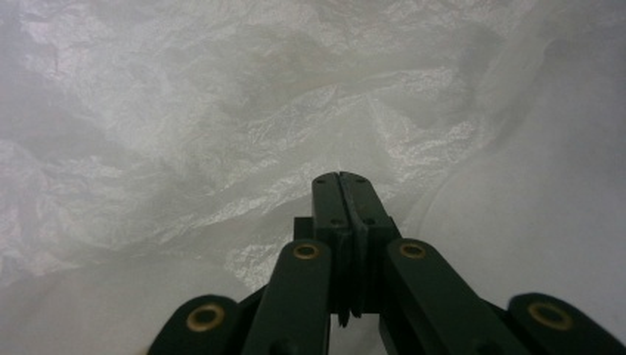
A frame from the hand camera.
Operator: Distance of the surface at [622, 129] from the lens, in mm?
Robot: Maybe 121 millimetres.
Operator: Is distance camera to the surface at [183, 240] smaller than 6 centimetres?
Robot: Nope.
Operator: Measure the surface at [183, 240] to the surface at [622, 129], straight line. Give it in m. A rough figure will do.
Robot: roughly 0.16 metres
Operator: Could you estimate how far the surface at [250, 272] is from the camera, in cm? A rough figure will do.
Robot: It's about 10 centimetres away.
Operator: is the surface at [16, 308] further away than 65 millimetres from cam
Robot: Yep.
